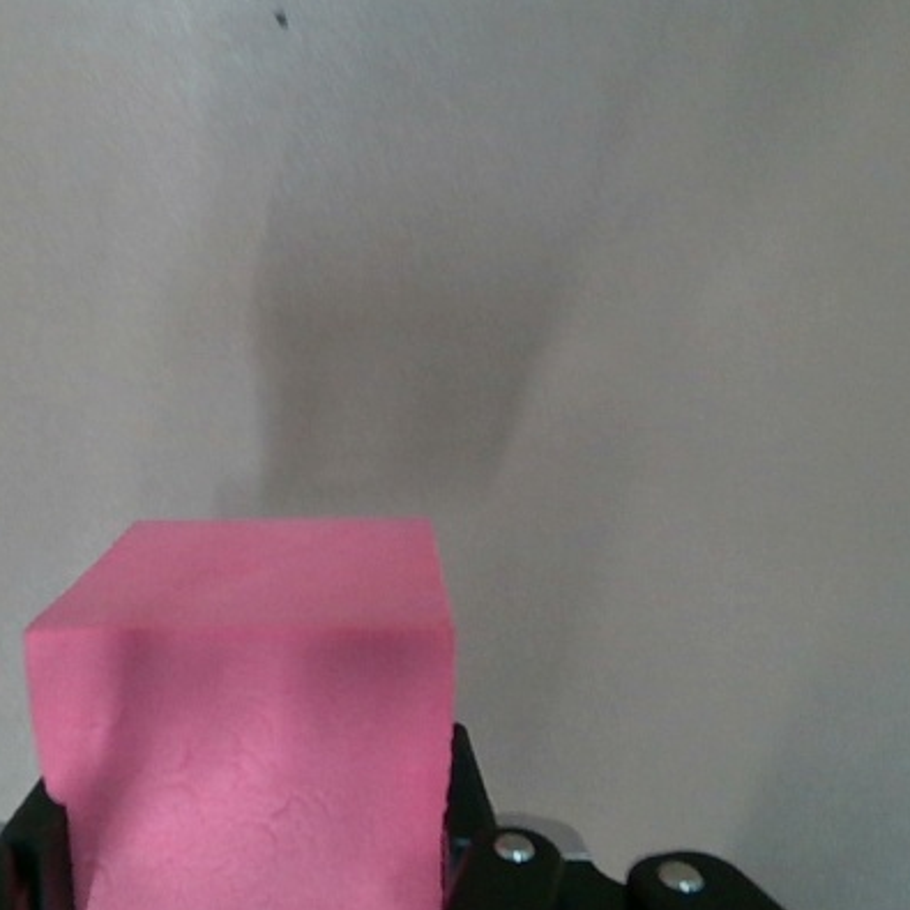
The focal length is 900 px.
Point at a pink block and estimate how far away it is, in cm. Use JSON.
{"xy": [240, 680], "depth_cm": 11.9}
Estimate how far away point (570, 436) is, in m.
0.238
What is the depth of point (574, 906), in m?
0.106
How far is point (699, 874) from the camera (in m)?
0.104
